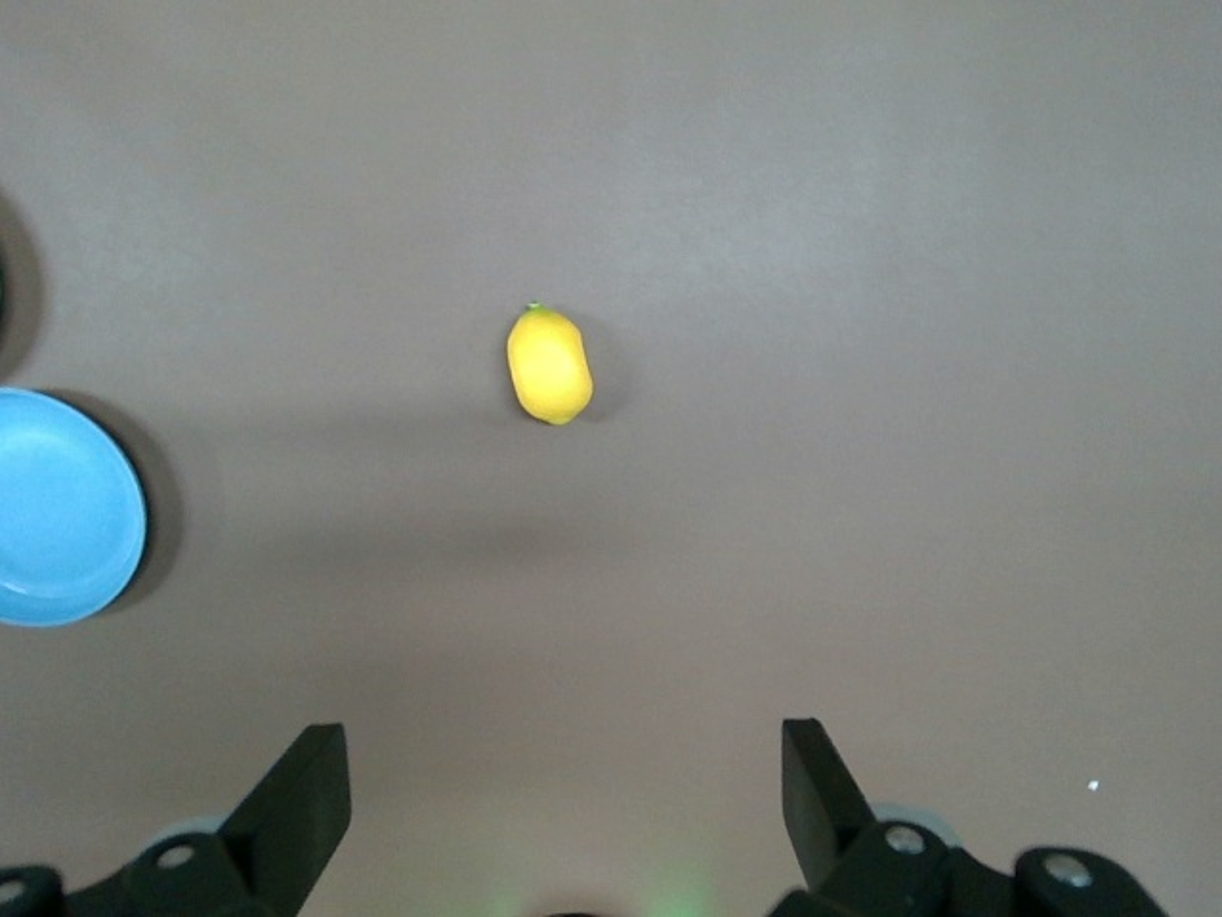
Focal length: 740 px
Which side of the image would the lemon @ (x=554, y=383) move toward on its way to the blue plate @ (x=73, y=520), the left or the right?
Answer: left
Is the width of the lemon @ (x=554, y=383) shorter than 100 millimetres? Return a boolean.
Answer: true
